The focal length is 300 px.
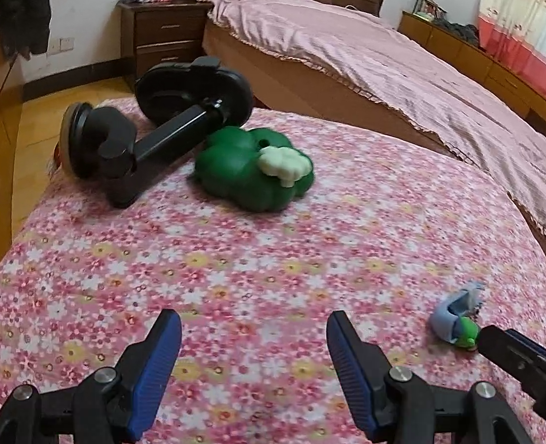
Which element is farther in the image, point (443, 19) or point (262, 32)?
point (443, 19)

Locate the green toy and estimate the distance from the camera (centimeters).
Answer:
[256, 173], 20.8 centimeters

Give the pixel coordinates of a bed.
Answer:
[409, 74]

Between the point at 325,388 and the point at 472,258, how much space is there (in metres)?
0.197

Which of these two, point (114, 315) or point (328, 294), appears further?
point (328, 294)

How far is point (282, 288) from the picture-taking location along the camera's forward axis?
0.587ft

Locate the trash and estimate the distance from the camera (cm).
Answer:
[459, 321], 16.5 cm

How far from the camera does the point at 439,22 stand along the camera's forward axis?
2332 mm

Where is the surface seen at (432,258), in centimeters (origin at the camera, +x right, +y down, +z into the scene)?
(13.4, 2.9, 22.7)

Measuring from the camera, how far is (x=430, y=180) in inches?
12.51

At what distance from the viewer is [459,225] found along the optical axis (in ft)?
0.890

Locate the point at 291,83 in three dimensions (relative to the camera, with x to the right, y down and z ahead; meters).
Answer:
(0.075, -0.529, 1.075)

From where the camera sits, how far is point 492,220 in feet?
0.975

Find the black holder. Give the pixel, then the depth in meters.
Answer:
[163,129], 0.202 meters

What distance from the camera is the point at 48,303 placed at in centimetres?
13.2

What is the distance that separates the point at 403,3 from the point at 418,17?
0.731 ft

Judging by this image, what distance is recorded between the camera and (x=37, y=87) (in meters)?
1.260

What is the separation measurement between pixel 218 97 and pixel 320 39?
105.3 centimetres

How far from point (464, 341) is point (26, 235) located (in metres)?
0.304

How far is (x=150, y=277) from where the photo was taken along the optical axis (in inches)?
6.43

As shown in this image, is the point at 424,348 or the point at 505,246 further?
the point at 505,246
